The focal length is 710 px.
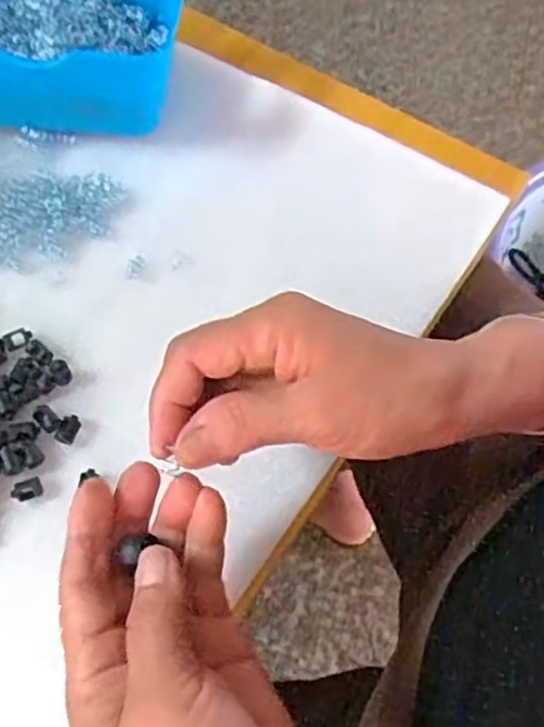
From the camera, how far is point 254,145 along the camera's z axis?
1.446 ft

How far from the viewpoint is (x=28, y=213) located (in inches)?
16.43

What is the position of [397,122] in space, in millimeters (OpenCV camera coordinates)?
(86, -165, 488)

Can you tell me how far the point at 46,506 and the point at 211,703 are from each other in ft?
0.490

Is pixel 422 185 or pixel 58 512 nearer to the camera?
pixel 58 512

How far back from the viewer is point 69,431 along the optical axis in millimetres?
360

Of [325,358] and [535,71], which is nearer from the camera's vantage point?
[325,358]

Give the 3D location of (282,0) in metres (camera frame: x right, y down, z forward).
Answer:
(0.016, -0.601, 1.180)

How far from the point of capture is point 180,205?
42.3 cm

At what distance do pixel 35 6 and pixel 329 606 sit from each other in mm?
655

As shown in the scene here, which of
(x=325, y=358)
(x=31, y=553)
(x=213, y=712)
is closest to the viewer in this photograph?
(x=213, y=712)

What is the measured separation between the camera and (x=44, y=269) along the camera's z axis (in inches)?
15.95

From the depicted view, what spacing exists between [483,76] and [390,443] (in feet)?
3.511

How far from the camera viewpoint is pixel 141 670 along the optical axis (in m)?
0.239

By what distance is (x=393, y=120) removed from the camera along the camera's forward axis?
48.6cm

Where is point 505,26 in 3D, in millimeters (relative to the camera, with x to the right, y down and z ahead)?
(391, -562, 1196)

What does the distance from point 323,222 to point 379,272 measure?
4.4 cm

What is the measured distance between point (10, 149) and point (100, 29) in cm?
9.2

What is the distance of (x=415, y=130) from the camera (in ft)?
1.591

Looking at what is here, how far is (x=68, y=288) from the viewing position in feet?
1.313

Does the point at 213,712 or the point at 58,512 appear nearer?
the point at 213,712

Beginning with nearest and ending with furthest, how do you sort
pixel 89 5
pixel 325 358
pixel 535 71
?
pixel 325 358
pixel 89 5
pixel 535 71

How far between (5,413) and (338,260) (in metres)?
0.205
